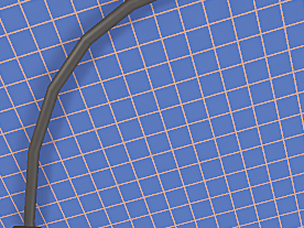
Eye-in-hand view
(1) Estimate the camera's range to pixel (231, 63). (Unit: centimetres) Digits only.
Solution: 23.0
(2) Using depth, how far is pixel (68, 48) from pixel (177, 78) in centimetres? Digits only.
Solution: 4.9
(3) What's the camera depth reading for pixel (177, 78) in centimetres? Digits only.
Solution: 23.3
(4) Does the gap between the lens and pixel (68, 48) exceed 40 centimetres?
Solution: nope
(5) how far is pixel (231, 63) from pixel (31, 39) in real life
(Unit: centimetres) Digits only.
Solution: 8.7
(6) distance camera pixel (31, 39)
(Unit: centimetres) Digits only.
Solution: 22.7
